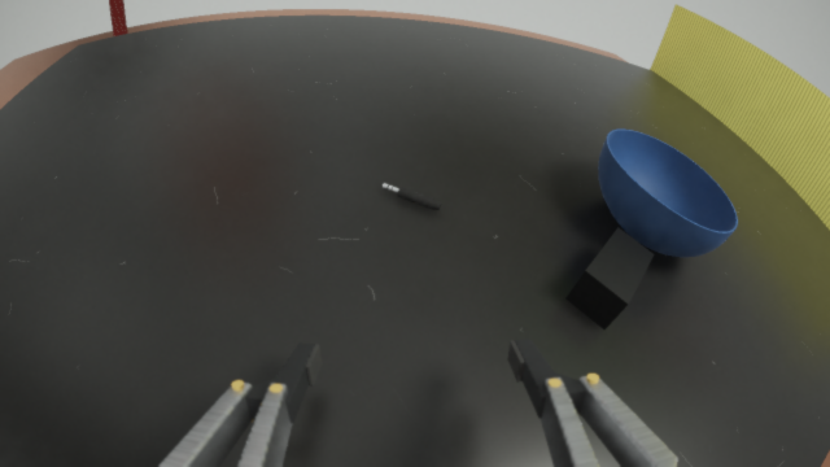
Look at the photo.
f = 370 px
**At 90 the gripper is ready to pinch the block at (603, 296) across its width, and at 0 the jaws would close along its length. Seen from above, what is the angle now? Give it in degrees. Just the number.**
43

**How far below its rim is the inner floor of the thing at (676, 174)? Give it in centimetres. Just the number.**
5.8

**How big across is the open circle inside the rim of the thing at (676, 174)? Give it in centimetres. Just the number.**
14.2

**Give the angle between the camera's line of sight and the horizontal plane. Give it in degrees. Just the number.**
44

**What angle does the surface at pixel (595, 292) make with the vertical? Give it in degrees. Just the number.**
0

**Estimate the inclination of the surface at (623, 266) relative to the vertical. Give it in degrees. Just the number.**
90

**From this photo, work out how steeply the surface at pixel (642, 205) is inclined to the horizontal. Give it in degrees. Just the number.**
84

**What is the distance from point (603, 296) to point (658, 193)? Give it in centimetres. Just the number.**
20.5

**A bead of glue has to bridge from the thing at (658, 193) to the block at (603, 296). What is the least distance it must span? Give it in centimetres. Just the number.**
1.7

